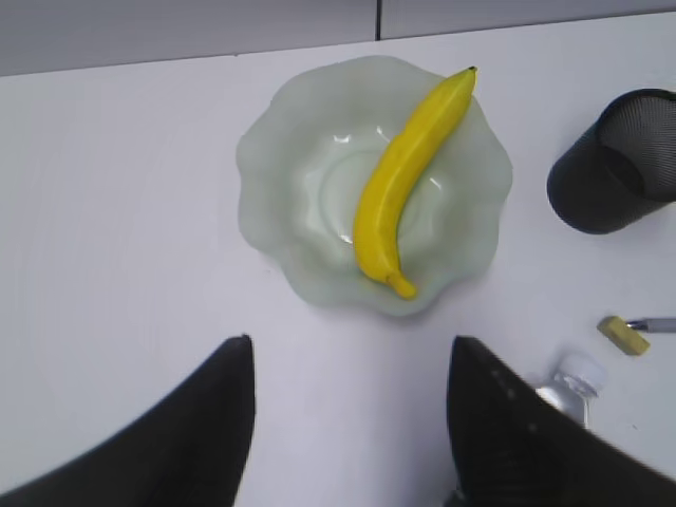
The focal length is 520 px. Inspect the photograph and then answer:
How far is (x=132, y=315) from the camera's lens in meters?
0.450

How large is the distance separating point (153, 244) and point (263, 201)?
4.44 inches

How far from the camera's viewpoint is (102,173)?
0.483 meters

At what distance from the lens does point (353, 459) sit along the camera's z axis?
16.24 inches

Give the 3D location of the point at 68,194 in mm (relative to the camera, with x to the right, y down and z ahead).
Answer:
(-248, -36, 480)

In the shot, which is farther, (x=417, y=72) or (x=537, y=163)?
(x=537, y=163)

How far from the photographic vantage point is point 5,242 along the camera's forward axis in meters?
0.472

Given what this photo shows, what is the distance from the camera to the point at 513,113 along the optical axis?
1.555 feet

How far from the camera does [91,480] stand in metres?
0.066

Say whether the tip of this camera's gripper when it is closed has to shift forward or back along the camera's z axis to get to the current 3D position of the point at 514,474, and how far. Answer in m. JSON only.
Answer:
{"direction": "back", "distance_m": 0.040}

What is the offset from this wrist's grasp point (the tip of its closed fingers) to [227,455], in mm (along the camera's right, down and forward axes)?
(-24, 7, -21)

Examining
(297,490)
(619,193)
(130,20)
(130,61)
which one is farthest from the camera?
(130,61)

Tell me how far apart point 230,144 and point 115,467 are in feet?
1.425

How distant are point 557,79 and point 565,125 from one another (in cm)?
4.5

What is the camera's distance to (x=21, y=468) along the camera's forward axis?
0.425 m

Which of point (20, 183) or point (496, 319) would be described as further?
point (20, 183)

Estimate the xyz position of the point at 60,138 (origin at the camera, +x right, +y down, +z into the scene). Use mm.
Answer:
(-261, -89, 494)

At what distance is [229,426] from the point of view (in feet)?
0.323

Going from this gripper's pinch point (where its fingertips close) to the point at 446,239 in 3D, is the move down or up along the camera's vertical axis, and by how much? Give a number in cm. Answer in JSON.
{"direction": "up", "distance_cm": 3.1}

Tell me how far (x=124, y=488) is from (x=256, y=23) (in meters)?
0.467

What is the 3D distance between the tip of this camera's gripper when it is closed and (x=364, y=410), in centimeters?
32.0

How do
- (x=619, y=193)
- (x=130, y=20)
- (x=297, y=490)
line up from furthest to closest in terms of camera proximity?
(x=130, y=20) → (x=297, y=490) → (x=619, y=193)

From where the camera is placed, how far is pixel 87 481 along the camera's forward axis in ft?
0.215

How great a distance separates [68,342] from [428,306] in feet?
1.011

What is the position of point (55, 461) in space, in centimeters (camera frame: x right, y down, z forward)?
(-22.9, 18.4, 42.5)

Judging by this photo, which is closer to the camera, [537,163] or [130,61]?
[537,163]

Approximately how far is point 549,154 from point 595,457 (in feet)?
1.413
